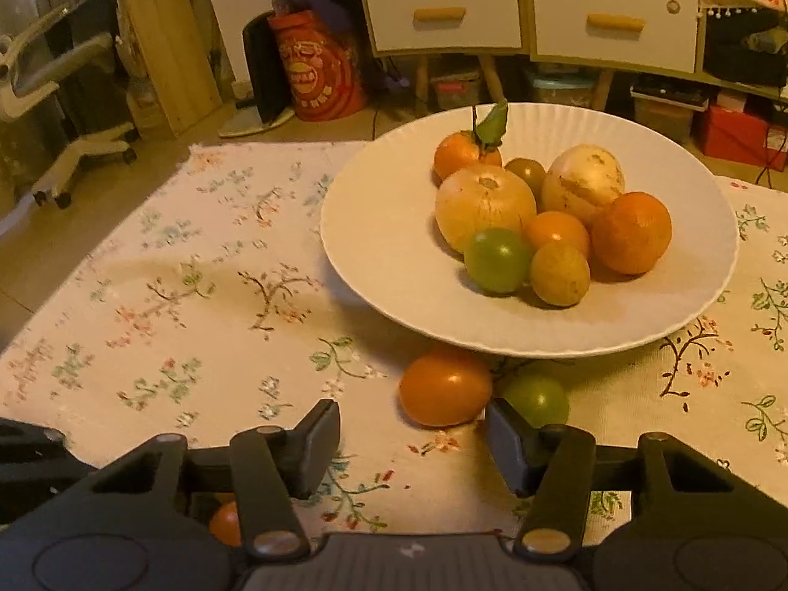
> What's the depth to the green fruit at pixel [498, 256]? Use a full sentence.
The distance from the camera to the green fruit at pixel [498, 256] is 19.0 centimetres.
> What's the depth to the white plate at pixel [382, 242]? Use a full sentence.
The distance from the camera to the white plate at pixel [382, 242] is 22.3 centimetres.
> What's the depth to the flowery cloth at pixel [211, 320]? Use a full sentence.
The distance from the camera to the flowery cloth at pixel [211, 320] is 24.1 centimetres.
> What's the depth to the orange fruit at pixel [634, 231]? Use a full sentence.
The distance from the camera to the orange fruit at pixel [634, 231] is 17.4 centimetres.
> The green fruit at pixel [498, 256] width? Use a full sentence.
Edge to edge, the green fruit at pixel [498, 256] spans 2.9 centimetres.
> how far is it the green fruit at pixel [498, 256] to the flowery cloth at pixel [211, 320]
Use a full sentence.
A string stretched from the green fruit at pixel [498, 256] to the flowery cloth at pixel [211, 320] would measure 16.1 centimetres.
